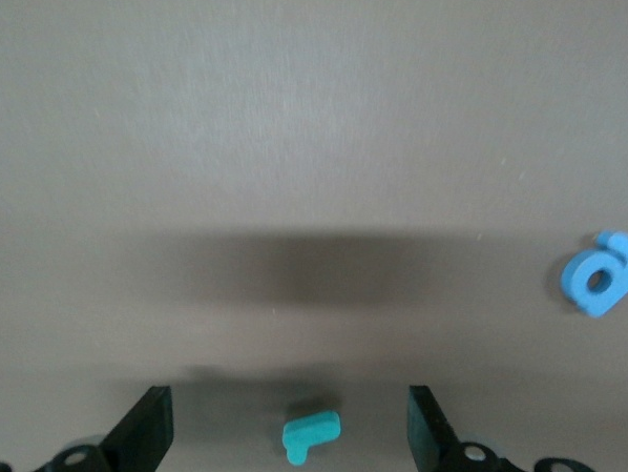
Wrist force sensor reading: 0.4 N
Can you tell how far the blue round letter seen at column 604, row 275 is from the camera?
Looks like 16.8cm.
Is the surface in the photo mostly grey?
Yes, the surface is mostly grey.
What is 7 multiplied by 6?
7 multiplied by 6 is 42.
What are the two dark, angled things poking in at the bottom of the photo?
The gripper's fingers
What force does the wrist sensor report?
The wrist sensor reports a force of 0.4 N.
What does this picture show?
Two small colourful pieces, one blue and one teal, sit on a plain grey surface, with a gripper's black fingers at the bottom edge.
